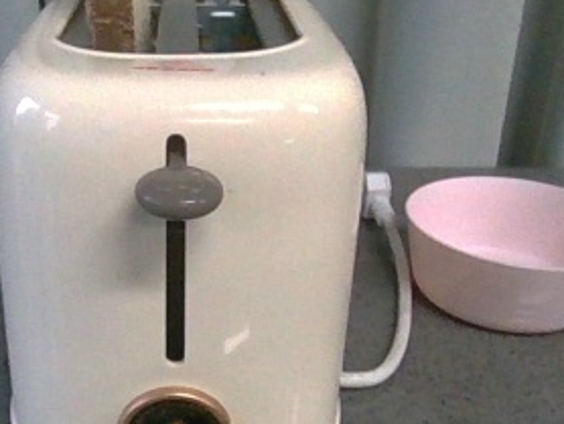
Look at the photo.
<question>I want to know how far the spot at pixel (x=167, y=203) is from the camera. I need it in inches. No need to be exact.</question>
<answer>8 in</answer>
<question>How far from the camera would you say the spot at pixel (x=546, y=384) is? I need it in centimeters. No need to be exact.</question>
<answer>39 cm</answer>
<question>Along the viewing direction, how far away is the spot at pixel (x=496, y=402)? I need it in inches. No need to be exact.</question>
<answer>15 in</answer>
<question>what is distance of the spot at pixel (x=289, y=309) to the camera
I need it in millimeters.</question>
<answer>261 mm</answer>
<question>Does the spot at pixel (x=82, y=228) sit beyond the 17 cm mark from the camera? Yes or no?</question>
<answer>yes</answer>
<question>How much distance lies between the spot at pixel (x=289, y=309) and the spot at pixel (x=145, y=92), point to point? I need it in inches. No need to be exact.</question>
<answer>3 in</answer>
